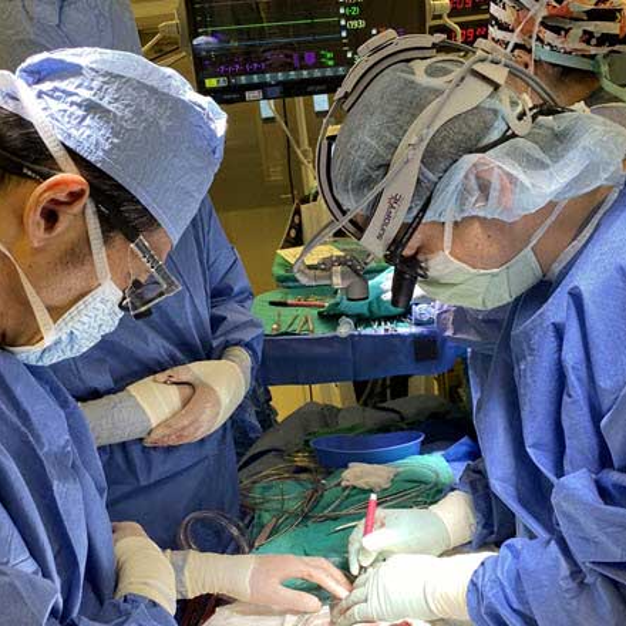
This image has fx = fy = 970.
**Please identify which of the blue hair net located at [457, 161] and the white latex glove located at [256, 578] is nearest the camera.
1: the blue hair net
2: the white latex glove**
1: the blue hair net

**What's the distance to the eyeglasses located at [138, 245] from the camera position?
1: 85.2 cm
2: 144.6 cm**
1: 85.2 cm

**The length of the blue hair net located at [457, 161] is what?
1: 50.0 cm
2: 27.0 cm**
2: 27.0 cm

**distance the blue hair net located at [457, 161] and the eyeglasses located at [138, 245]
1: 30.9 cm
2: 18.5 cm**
1: 30.9 cm

